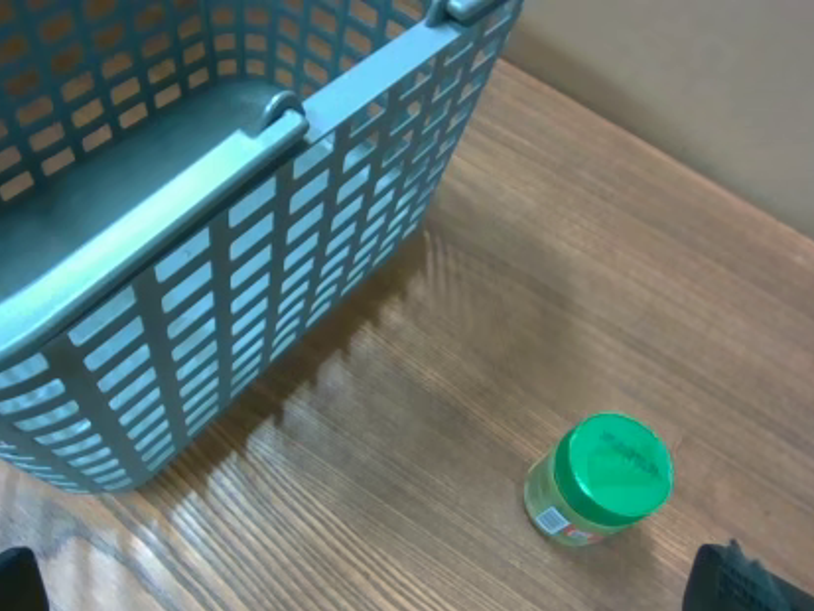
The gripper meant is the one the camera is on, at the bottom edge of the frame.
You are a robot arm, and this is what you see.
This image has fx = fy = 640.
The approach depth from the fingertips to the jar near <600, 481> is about 23.3 cm.
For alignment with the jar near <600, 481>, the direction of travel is right.
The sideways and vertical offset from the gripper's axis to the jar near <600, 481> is 13.6 cm right and 15.9 cm down.
